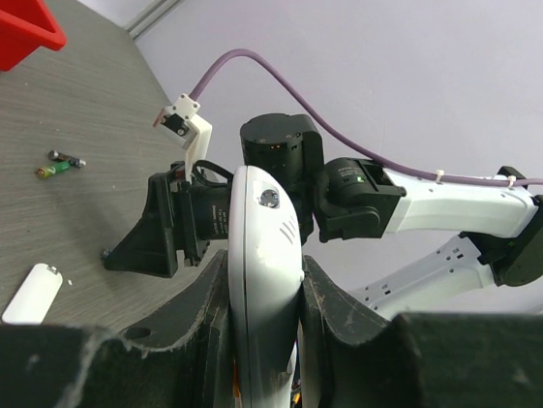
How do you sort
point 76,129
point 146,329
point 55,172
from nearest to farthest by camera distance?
point 146,329, point 55,172, point 76,129

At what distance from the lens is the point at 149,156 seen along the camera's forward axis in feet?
2.05

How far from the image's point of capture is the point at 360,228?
359 millimetres

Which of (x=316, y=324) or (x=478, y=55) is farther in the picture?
(x=478, y=55)

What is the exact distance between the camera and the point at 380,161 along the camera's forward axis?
407mm

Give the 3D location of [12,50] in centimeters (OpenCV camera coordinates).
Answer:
(-26.5, -15.6, 39.0)

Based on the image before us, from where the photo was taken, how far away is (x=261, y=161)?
1.058ft

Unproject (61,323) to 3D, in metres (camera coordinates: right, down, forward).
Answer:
(-0.174, 0.099, 0.311)

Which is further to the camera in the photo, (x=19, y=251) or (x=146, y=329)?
(x=19, y=251)

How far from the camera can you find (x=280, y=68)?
0.84 m

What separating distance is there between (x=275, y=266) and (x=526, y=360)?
2.51 inches

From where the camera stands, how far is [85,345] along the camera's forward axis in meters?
0.03

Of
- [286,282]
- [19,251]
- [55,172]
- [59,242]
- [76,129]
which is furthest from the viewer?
[76,129]

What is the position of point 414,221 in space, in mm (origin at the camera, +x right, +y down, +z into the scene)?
(149, 18, 392)

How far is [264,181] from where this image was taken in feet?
0.36

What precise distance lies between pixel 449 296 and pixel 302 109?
0.50 metres

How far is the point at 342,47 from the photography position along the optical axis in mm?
808

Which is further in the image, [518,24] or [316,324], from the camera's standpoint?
[518,24]

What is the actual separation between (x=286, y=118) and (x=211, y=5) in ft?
2.19

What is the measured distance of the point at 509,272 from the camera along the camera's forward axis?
0.45 m

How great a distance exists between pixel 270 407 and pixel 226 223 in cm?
26.6

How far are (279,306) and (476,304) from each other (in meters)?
0.82

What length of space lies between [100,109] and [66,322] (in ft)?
1.18
